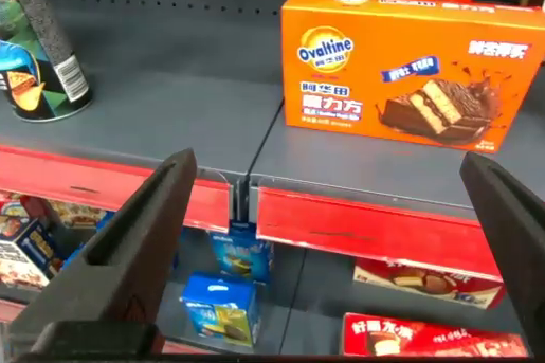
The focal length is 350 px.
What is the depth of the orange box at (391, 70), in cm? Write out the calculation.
True span: about 17.3 cm
Endpoints: (282, 63), (530, 81)
Apparent span = sqrt((530 - 282)^2 + (81 - 63)^2) = 249 px
Distance = focal length * true span / apparent span = 350 * 17.3 / 249 = 24.3 cm
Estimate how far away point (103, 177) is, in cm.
27.7
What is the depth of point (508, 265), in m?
0.094
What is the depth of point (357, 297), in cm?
59.5
